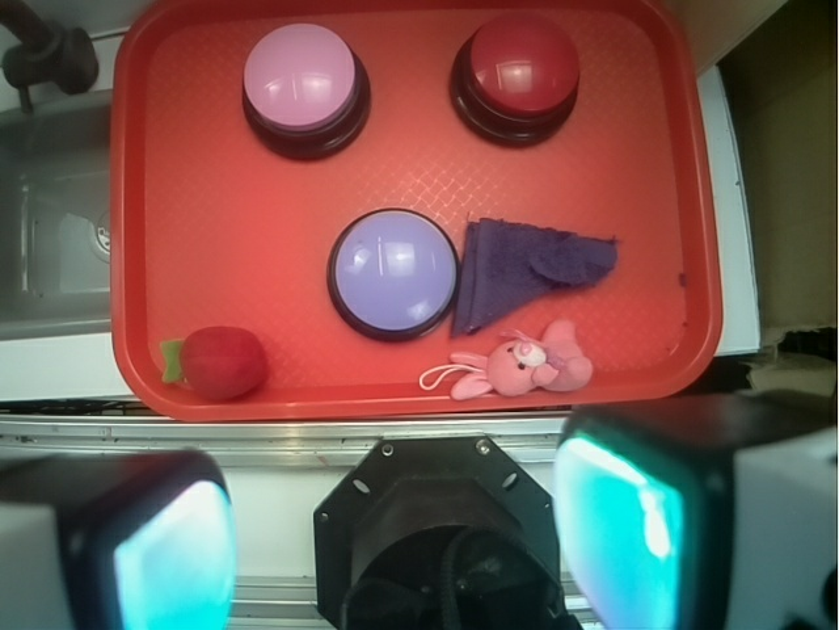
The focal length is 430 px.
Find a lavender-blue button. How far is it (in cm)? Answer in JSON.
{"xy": [393, 269], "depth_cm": 25.5}
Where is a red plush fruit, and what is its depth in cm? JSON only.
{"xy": [226, 362], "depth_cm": 24.3}
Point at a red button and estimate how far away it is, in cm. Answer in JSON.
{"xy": [517, 71], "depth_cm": 25.9}
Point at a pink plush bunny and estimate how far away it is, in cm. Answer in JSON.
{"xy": [522, 365], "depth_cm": 25.7}
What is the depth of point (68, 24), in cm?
27.4
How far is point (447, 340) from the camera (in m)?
0.29
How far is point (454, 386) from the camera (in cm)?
27.4
